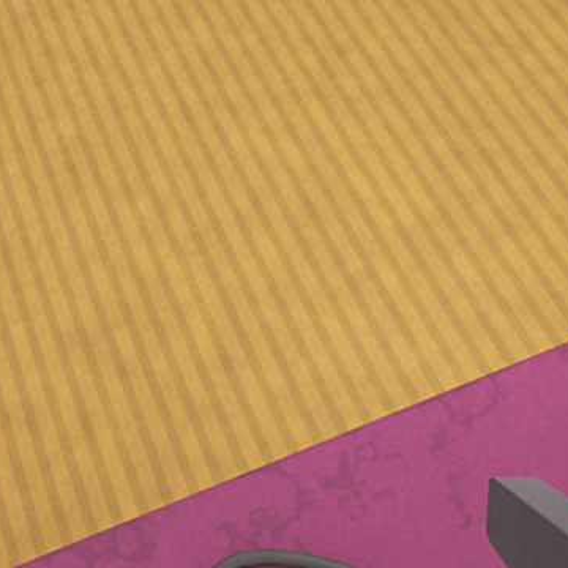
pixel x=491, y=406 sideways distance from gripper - 5 in to the right.
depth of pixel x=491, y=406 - 13 in.
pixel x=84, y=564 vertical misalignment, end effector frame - 4 in down.
